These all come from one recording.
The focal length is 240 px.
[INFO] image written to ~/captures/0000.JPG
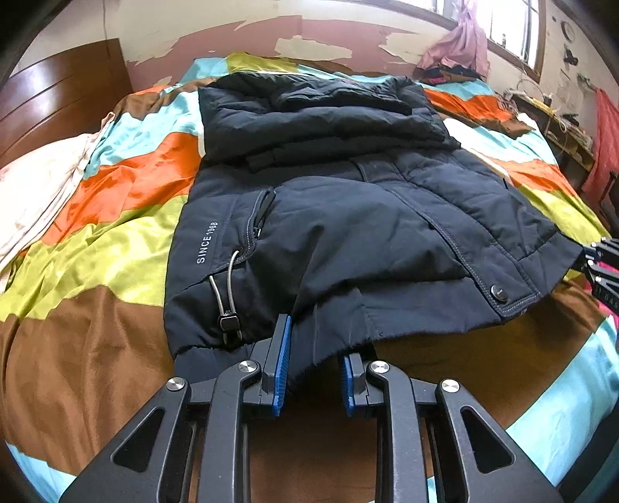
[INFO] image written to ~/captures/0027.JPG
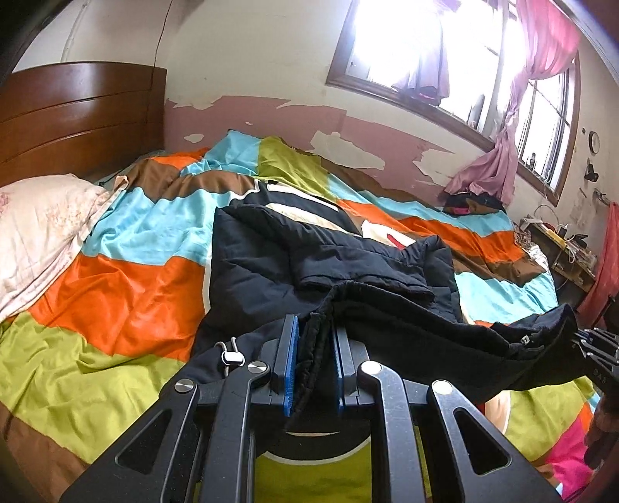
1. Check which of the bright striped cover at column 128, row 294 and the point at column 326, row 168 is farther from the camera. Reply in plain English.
It's the point at column 326, row 168.
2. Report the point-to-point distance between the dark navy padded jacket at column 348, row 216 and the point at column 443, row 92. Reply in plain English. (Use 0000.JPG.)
40.9 inches
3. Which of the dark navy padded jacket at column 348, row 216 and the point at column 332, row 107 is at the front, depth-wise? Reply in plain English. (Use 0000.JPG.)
I'd say the dark navy padded jacket at column 348, row 216.
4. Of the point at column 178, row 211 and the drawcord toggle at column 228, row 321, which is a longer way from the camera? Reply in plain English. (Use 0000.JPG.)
The point at column 178, row 211 is further away.
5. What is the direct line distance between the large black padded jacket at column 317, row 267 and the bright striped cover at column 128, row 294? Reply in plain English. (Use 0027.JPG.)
Somewhere around 13.0 inches.
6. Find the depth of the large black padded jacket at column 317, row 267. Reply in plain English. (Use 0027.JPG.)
Depth: 14.4 inches.
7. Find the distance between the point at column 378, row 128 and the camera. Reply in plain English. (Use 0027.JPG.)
Its depth is about 38.7 inches.
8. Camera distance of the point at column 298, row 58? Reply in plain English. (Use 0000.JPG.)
Close to 33.6 inches.
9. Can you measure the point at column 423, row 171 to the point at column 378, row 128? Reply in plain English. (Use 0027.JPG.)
They're about 12.5 inches apart.
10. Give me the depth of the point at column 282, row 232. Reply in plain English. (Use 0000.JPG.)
The depth is 5.5 inches.
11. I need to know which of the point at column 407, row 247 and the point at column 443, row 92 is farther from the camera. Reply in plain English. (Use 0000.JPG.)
The point at column 443, row 92, it's more distant.
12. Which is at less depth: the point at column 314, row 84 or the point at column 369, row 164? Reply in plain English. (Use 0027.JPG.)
The point at column 314, row 84, I think.
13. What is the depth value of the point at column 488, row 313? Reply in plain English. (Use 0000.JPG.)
Around 4.0 inches.
